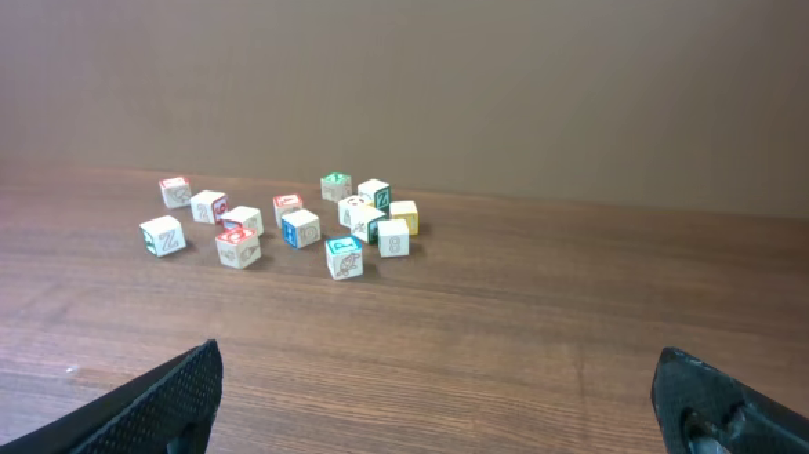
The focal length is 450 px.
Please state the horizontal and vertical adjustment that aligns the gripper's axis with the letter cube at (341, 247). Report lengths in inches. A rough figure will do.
left 4, down 6

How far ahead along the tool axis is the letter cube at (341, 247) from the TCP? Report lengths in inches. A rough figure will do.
12

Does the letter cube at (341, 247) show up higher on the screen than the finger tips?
yes

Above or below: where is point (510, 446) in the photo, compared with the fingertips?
below

